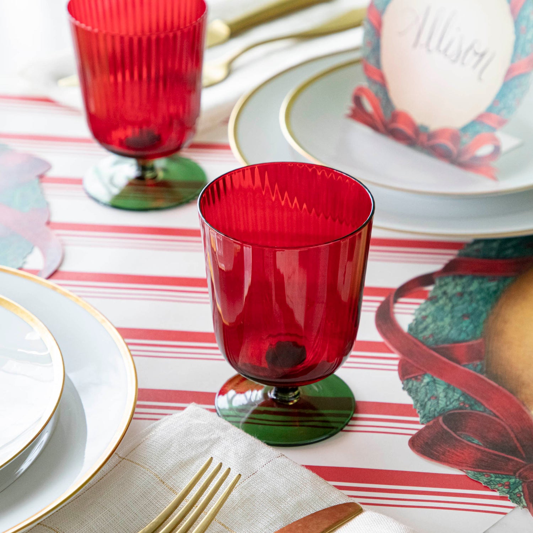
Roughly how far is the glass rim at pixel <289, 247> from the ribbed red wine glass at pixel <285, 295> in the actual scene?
A straight line from the glass rim at pixel <289, 247> to the ribbed red wine glass at pixel <285, 295> would be 3.0 cm long.
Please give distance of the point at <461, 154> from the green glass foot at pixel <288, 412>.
The point at <461, 154> and the green glass foot at pixel <288, 412> sit about 22.8 cm from each other.
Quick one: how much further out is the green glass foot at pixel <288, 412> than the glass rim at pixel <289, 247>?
The distance from the camera to the green glass foot at pixel <288, 412> minus the distance to the glass rim at pixel <289, 247> comes out to 7.4 cm.
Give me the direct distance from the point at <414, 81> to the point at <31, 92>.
Measured point to point, the point at <414, 81> and the point at <31, 92> are 30.0 cm apart.
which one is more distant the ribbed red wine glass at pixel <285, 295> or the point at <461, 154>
Seen from the camera, of the ribbed red wine glass at pixel <285, 295> and the point at <461, 154> the further one is the point at <461, 154>.
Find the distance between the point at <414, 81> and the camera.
The photo places the point at <414, 81> at a depth of 69.0 cm.
